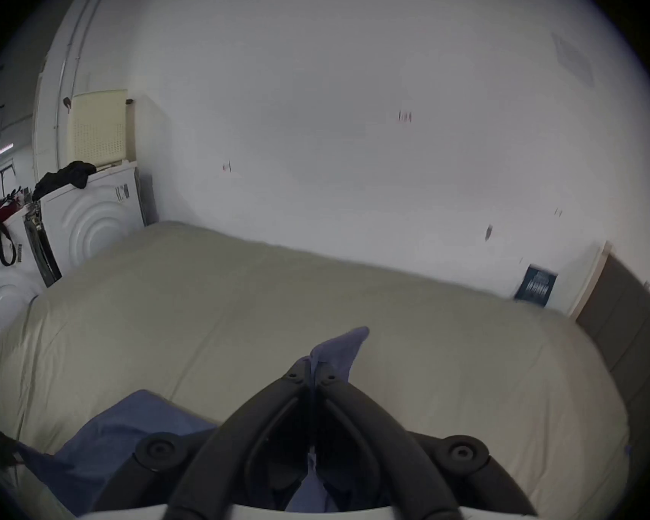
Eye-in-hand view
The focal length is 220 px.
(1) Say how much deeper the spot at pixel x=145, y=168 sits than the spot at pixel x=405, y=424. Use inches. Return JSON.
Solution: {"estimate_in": 25.6}
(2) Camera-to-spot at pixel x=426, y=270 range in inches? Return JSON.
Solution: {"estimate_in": 27.1}
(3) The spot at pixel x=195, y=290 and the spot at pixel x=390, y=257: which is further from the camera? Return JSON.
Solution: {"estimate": "spot at pixel x=390, y=257"}
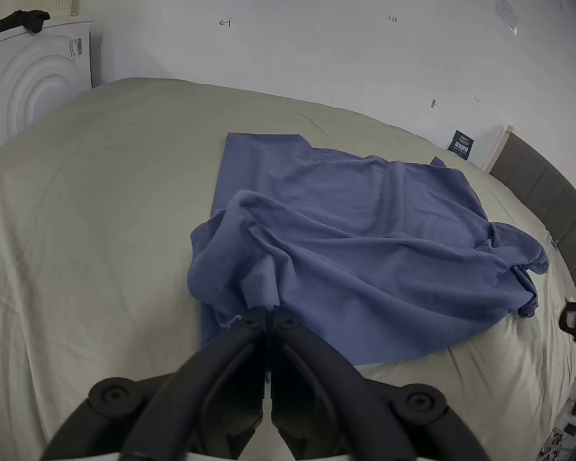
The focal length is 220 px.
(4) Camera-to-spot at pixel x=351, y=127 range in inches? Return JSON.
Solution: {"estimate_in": 21.8}
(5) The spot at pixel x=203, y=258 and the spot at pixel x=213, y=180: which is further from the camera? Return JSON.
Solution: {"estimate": "spot at pixel x=213, y=180"}
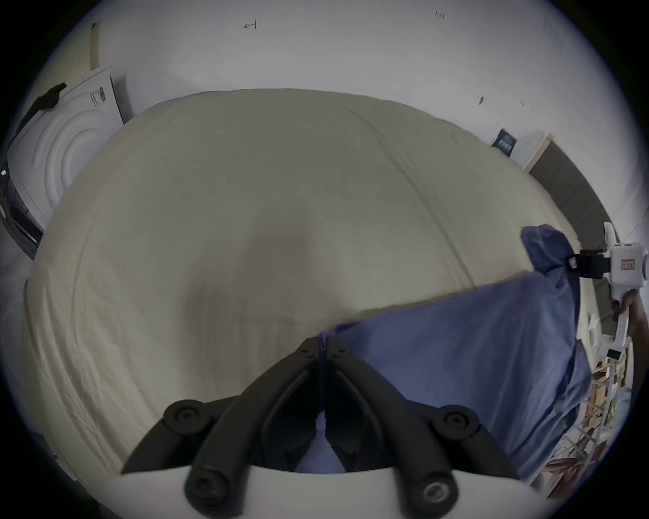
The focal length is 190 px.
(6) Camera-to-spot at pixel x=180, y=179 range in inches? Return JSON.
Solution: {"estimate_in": 7.0}
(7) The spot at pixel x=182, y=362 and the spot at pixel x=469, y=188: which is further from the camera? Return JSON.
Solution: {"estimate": "spot at pixel x=469, y=188"}
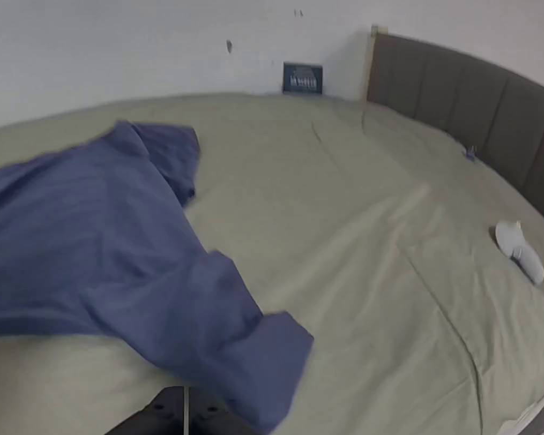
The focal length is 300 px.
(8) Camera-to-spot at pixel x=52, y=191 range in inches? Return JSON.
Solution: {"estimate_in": 15.5}
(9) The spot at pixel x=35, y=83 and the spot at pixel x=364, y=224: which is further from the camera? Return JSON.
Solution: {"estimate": "spot at pixel x=35, y=83"}
